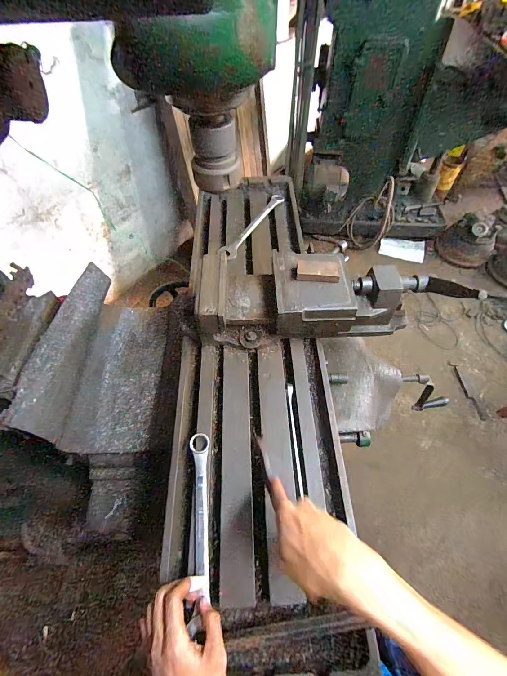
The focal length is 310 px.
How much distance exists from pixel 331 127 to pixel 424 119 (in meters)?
0.560

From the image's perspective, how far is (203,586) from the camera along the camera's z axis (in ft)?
1.290

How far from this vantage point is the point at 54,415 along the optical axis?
618mm

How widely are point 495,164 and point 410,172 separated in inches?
22.12

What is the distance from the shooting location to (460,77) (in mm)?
1566

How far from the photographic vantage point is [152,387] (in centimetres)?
73.3

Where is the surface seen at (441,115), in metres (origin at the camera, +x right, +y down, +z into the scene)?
(1.059, -1.253, 1.766)

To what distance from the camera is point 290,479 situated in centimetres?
46.4

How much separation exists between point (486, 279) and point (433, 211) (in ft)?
1.846

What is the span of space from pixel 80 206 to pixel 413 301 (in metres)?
1.746

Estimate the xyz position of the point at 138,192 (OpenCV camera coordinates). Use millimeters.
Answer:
(-595, -755, 1625)

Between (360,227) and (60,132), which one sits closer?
(60,132)

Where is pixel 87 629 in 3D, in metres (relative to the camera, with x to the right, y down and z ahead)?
(-0.569, 0.999, 1.074)

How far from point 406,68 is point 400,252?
0.927 metres

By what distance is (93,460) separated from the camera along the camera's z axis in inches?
26.41

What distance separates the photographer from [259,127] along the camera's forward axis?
154.3 cm

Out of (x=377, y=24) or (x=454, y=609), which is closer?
(x=454, y=609)

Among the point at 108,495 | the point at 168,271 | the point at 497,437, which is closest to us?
the point at 108,495

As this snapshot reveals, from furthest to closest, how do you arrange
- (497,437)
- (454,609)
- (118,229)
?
(118,229)
(497,437)
(454,609)

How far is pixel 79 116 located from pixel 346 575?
1.688 m

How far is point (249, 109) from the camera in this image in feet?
4.647

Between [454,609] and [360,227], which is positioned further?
[360,227]

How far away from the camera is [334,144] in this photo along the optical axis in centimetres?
177.5
